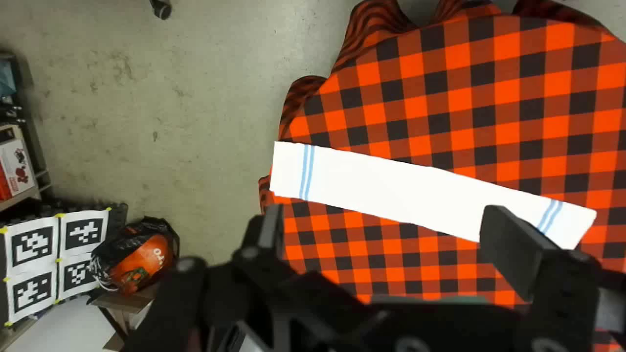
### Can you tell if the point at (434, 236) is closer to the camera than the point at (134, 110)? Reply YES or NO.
YES

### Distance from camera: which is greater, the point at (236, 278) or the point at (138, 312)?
the point at (138, 312)

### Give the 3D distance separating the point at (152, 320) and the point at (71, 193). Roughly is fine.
249 centimeters

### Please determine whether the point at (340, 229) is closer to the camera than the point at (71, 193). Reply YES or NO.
YES

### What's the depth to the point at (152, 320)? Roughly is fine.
9 centimeters

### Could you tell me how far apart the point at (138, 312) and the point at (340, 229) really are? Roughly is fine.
154 centimeters

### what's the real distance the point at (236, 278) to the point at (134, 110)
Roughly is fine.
195 centimeters

